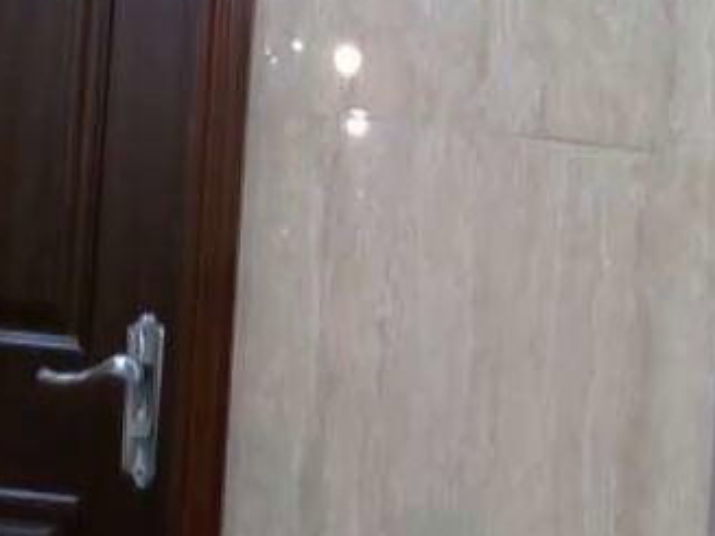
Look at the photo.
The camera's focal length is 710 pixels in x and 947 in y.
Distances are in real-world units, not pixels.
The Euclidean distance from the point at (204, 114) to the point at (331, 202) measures 14.2 centimetres.
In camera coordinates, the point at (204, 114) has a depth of 72.9 centimetres.
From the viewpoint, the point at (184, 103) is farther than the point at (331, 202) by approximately 11.4 centimetres.
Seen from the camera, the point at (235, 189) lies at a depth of 71.7 centimetres.
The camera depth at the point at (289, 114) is 74.4 centimetres.
